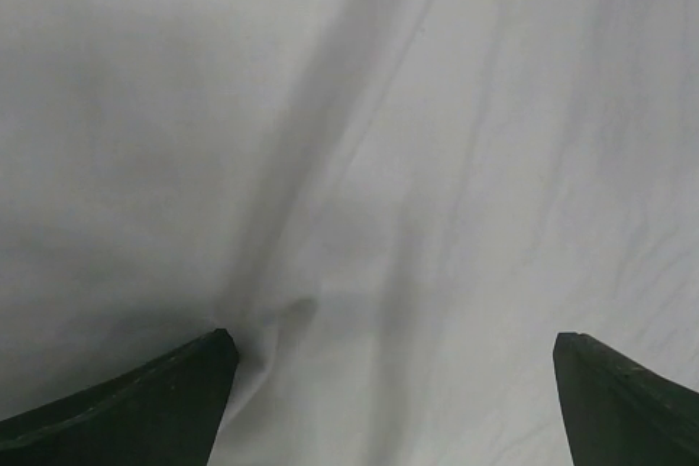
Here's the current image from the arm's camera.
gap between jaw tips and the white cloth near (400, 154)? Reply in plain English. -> About 0.059 m from the white cloth near (400, 154).
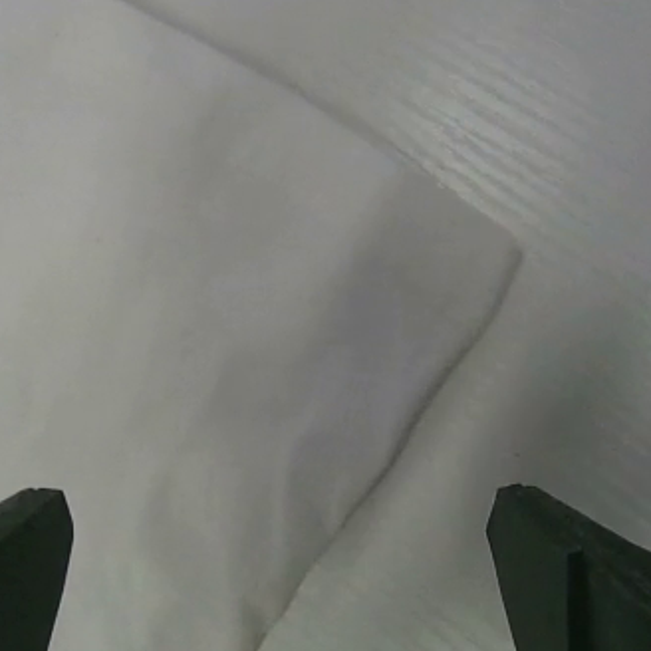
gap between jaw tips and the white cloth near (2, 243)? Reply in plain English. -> About 0.106 m from the white cloth near (2, 243).
